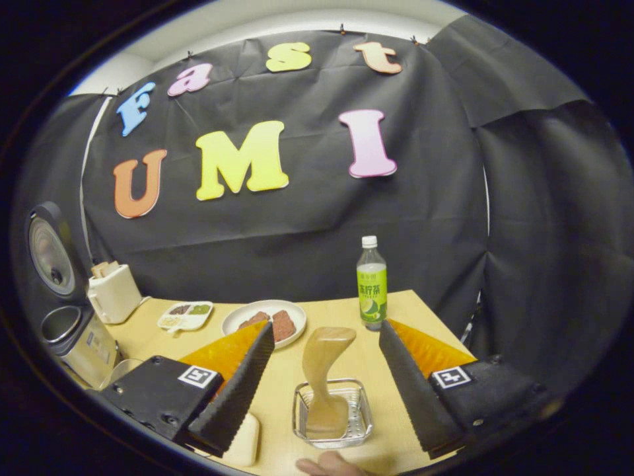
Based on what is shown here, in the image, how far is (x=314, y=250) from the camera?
70.6cm

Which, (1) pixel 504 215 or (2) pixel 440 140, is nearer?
(1) pixel 504 215

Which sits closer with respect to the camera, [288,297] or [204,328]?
[204,328]

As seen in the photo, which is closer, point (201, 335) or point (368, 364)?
point (368, 364)

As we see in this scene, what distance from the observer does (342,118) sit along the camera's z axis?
0.643 metres

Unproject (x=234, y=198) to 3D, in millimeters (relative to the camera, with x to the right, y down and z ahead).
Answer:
(-292, -157, 690)

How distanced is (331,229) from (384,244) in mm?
186

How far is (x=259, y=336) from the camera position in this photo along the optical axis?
0.120 meters

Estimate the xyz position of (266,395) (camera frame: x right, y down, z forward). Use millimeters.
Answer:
(-85, 281, 238)

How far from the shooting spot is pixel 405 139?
0.632m

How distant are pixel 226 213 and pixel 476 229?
92.4 centimetres

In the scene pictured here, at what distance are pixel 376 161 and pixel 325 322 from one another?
583 millimetres

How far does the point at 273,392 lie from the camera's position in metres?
0.245

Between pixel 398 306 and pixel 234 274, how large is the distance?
22.13 inches

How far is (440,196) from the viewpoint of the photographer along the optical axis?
0.639 meters

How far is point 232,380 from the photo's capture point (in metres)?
0.068

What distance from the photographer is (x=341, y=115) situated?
64.2 centimetres

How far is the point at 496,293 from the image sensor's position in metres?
0.572

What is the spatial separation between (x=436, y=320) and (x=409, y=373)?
1.299ft

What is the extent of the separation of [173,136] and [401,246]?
1011 mm

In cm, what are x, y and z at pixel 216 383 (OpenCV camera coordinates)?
(-4.4, 6.9, 6.1)

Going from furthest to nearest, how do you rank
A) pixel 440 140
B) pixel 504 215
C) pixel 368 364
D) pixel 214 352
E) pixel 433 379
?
pixel 440 140
pixel 504 215
pixel 368 364
pixel 214 352
pixel 433 379

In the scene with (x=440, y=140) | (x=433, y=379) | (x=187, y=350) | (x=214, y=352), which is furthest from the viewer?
(x=440, y=140)
